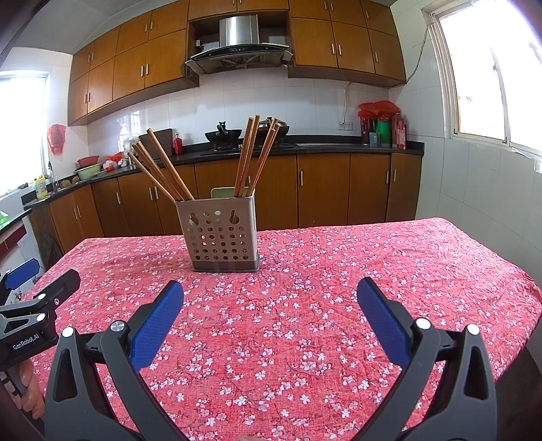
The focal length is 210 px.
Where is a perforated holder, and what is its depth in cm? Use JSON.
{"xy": [219, 225], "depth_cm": 33.5}
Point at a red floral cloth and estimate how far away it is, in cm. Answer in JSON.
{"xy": [275, 352], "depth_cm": 21.1}
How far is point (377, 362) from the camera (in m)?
0.176
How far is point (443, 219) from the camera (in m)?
0.520
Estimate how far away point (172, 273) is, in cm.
36.2
